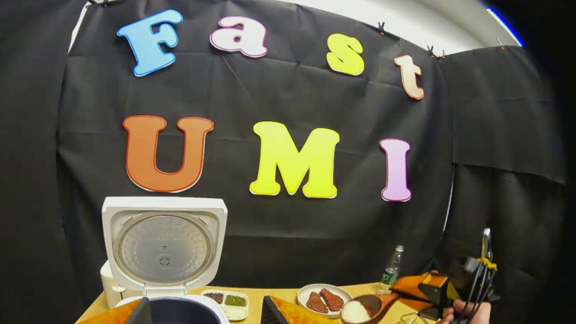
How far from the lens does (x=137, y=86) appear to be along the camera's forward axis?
0.715 meters

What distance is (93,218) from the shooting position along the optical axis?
61.7cm

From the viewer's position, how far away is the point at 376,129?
0.971 m

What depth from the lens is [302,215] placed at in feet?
2.885

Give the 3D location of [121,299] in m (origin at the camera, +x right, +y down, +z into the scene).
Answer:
(-0.378, 0.372, 0.389)

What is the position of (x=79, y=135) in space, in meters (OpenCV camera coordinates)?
(-0.683, -0.137, 0.599)

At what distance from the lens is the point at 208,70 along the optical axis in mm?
804

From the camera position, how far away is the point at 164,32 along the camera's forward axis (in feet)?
2.414

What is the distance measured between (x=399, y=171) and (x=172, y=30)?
111.2cm

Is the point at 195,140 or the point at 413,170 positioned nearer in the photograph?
the point at 195,140

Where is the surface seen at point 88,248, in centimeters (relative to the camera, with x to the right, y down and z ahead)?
(-69.8, 34.3, 59.9)

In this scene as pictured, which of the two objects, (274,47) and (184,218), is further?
(274,47)

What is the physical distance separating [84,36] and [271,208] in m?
1.084

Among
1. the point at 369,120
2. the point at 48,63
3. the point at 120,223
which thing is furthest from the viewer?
the point at 369,120

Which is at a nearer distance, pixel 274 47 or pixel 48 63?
pixel 48 63

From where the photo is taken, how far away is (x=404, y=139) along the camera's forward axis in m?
0.995

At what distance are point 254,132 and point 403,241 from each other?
0.871 m

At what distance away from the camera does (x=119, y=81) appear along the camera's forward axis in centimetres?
68.3

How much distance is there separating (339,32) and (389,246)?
108.1 centimetres

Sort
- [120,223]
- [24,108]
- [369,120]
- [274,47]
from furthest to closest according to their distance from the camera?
1. [369,120]
2. [274,47]
3. [24,108]
4. [120,223]

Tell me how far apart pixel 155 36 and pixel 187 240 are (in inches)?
33.50

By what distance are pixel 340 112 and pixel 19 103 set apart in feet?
3.639

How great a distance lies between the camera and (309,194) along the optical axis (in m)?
0.896
